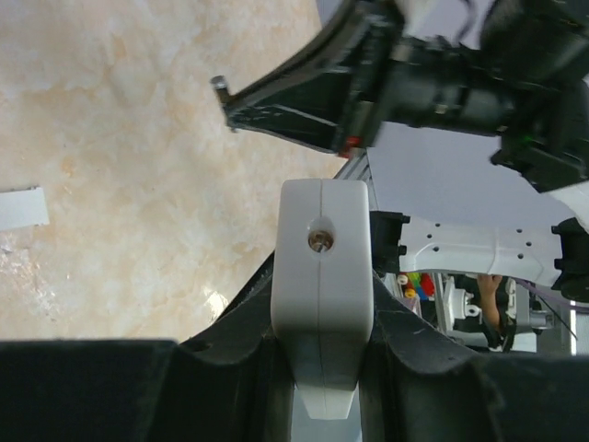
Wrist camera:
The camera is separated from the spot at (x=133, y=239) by 13.9 inches.
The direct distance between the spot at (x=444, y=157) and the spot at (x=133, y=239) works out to 24.7 inches.
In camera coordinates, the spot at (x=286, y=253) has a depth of 3.2 inches.
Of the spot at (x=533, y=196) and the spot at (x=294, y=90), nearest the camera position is the spot at (x=294, y=90).
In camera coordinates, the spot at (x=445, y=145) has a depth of 30.1 inches.
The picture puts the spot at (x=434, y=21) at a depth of 25.7 inches.
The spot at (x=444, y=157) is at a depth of 30.6 inches.
